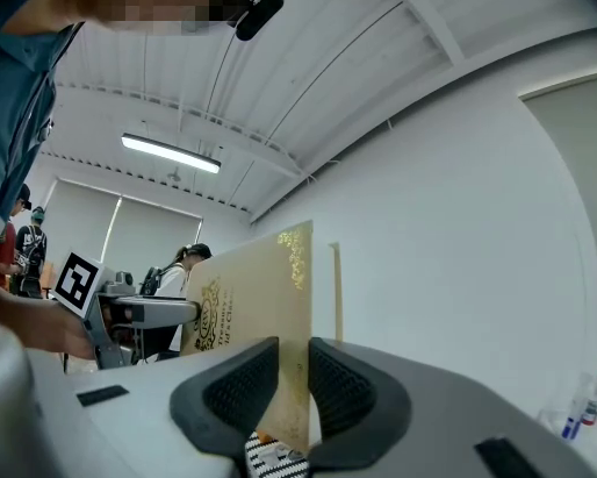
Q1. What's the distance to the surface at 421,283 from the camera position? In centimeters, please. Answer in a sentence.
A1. Seen from the camera, the surface at 421,283 lies at a depth of 85.5 centimeters.

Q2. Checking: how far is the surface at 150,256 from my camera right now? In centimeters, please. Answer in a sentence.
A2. The distance between the lens and the surface at 150,256 is 269.8 centimeters.

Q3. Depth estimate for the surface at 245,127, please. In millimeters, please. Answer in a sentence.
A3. The estimated depth of the surface at 245,127 from the camera is 1708 millimeters.

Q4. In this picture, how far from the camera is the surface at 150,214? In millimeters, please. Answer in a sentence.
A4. The z-distance from the camera to the surface at 150,214 is 2806 millimeters.

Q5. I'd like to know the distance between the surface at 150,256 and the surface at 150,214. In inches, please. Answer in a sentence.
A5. Measured point to point, the surface at 150,256 and the surface at 150,214 are 32.1 inches apart.

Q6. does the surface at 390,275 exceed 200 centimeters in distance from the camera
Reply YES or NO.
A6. NO.

